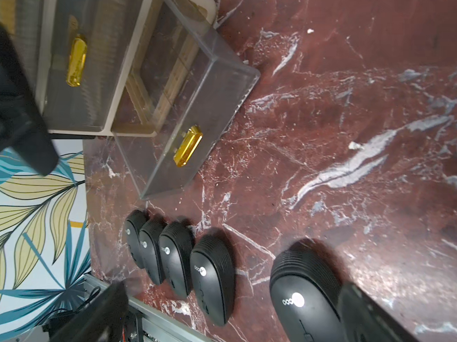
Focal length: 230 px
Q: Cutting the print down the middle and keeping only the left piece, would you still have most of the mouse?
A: yes
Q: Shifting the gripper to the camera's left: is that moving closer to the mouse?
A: yes
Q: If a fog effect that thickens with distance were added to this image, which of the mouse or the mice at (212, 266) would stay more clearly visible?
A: the mice
